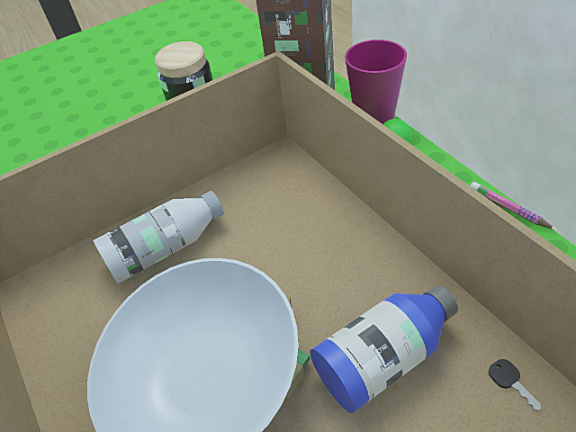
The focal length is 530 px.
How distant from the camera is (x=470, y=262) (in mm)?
474

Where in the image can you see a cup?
(376, 85)

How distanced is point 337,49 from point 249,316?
1.785m

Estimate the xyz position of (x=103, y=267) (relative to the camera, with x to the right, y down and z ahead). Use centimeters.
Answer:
(-19.9, 5.6, 56.9)

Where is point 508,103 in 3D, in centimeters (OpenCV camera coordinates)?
(41.1, -20.9, 98.0)

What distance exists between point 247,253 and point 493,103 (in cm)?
68.0

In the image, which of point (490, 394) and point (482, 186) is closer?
point (490, 394)

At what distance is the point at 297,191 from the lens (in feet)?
2.024

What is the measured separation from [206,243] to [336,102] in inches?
8.09

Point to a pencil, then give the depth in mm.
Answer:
(511, 206), 561 mm

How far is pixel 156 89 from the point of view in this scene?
2.622 ft

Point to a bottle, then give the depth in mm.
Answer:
(157,234), 533 mm

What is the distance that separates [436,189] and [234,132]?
10.65 inches

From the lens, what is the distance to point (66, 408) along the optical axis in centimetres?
46.5

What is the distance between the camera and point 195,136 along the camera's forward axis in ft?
1.981

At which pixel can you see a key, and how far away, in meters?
(511, 380), 0.437 meters

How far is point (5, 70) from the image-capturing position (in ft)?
2.905

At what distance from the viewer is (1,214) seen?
52.4 centimetres

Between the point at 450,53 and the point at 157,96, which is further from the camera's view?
the point at 450,53

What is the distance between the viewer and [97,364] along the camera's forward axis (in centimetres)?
45.0

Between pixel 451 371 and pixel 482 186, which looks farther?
pixel 482 186
